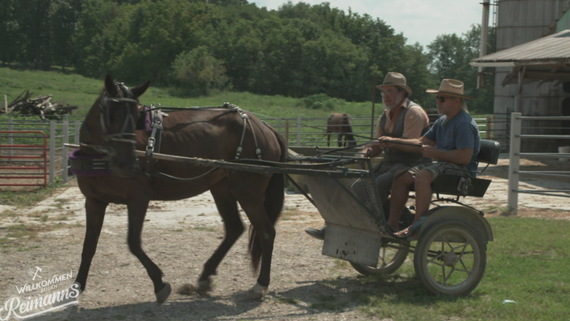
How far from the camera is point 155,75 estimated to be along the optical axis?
6622 centimetres

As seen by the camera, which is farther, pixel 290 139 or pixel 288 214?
pixel 290 139

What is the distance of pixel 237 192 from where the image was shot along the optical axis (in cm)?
579

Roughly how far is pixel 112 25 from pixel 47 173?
223 ft

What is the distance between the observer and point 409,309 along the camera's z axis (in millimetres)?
4997

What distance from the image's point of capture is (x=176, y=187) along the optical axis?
5711mm

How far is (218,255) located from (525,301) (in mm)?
2902

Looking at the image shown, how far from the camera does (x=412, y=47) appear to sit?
72.0m

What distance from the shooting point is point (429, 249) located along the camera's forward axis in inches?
226

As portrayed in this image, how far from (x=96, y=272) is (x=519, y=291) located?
4.19 metres

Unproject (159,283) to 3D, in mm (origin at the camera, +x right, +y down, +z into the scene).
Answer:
(-1114, 1093, 5305)

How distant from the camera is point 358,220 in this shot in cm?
568

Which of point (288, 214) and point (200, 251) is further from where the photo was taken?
point (288, 214)

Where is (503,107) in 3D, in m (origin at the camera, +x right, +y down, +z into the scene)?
(9.35, -2.25, 25.41)

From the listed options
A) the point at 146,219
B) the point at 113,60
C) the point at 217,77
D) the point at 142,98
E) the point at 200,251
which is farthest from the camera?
the point at 113,60

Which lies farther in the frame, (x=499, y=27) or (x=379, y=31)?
(x=379, y=31)

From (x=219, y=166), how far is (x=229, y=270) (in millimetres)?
1735

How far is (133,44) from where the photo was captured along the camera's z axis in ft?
229

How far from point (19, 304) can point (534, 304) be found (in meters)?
4.37

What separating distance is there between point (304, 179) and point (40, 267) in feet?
9.83

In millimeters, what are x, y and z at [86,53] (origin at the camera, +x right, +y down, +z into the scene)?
(-26042, -14037, 79202)

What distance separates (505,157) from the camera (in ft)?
71.6

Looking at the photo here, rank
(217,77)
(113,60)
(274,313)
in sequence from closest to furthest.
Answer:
(274,313), (217,77), (113,60)
